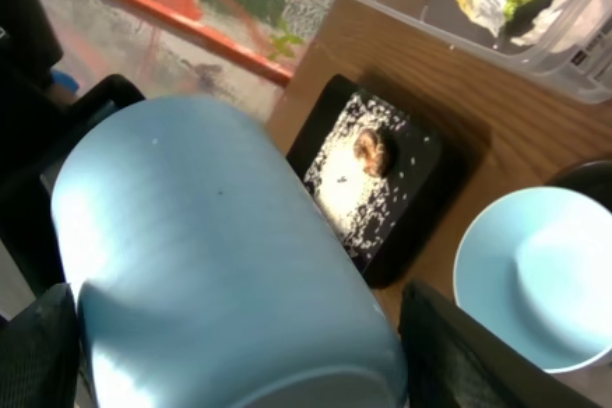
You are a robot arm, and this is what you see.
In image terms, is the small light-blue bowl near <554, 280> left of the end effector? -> Nope
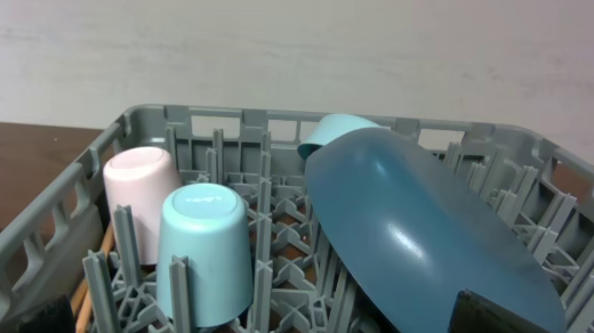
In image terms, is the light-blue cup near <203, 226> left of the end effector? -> Yep
